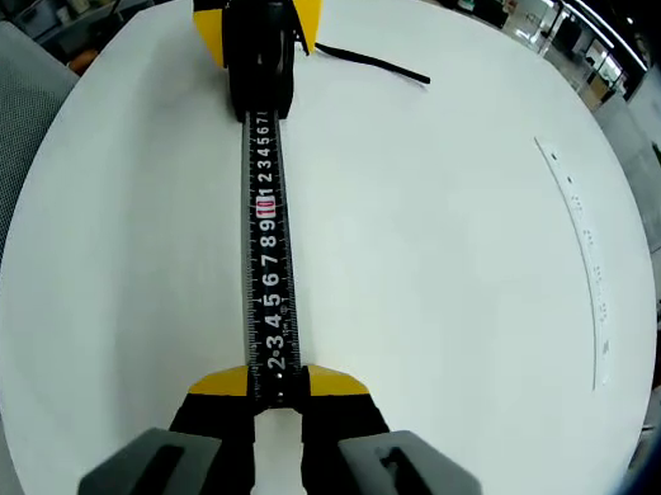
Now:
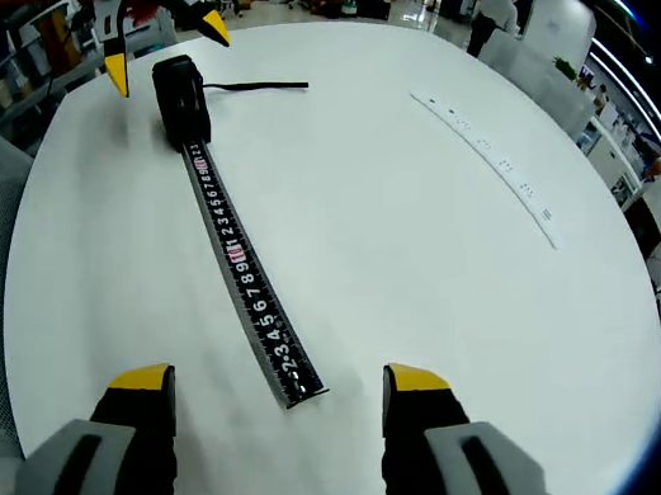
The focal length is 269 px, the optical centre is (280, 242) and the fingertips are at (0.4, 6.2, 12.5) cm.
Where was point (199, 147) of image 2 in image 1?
[269, 114]
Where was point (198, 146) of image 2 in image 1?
[267, 114]
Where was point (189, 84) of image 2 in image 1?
[277, 36]
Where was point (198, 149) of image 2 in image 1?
[266, 114]
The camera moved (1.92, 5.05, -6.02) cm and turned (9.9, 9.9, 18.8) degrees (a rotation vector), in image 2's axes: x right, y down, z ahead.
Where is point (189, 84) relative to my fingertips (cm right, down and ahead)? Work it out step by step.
Match in image 1: (277, 36)
Lens distortion: significant, but it mostly cancels in the depth
With the camera's turn undone = (277, 36) rotated by (-9.9, -9.9, -18.8) degrees = (178, 113)
Parallax in y = 113 - 84 = 29 px
Pixels from centre = 113 - 242 = -129 px
Depth = (focal length * move down - pixels from centre * move ahead) / parallax = (269 * 5.05 - (-129) * (-6.02)) / 29 = (1358.45 - 776.58) / 29 = 581.87 / 29 = 20.1 cm
Right of the camera: about -8.2 cm
Down from the camera: about -14.2 cm
Offset = (right, down, depth) - fingertips = (-8.2, -14.2, 20.1) - (0.4, 6.2, 12.5) = (-8.6, -20.4, 7.6) cm
Between the fingers? no
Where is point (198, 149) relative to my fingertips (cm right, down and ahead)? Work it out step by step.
Match in image 1: (266, 114)
Lens distortion: too large to triangulate
Depth by eye: about 23.7 cm
Right of the camera: about -7.8 cm
Down from the camera: about -8.9 cm
Offset = (right, down, depth) - fingertips = (-7.8, -8.9, 23.7) - (0.4, 6.2, 12.5) = (-8.2, -15.1, 11.2) cm
Between the fingers? no
